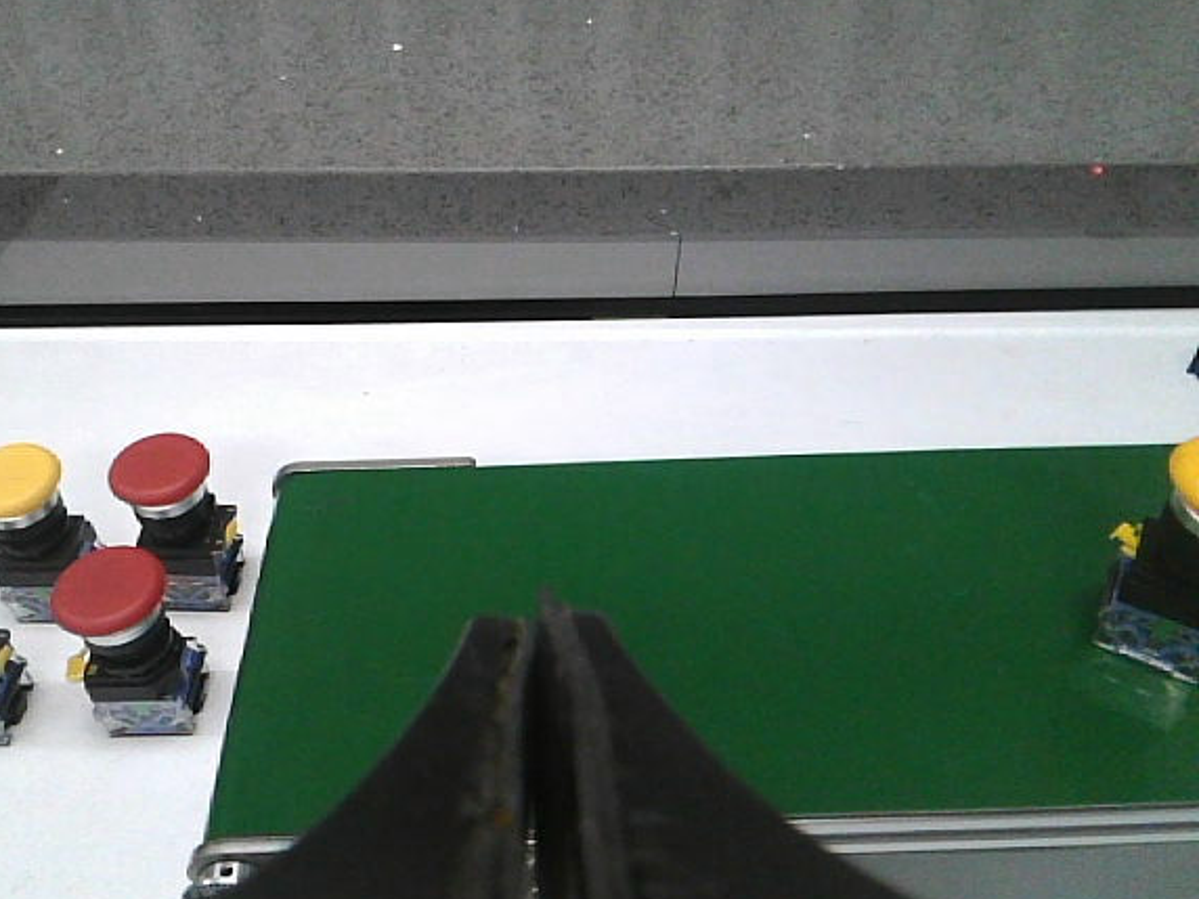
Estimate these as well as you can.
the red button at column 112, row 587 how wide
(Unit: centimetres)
3.7 cm.
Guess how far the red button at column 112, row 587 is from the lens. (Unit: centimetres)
35.5 cm.
